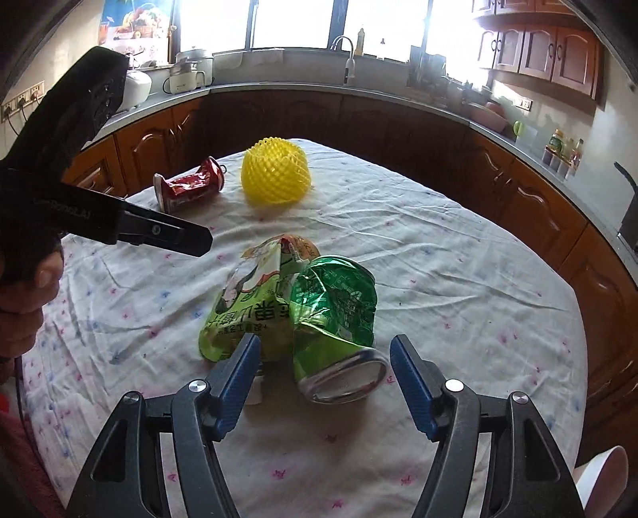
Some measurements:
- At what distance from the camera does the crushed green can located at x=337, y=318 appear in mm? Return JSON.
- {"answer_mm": 128}
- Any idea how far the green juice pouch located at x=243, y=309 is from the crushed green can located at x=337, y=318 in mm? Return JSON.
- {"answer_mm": 62}
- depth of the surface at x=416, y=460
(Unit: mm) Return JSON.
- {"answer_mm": 114}
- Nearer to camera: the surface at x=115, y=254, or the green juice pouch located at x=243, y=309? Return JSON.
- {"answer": "green juice pouch located at x=243, y=309"}
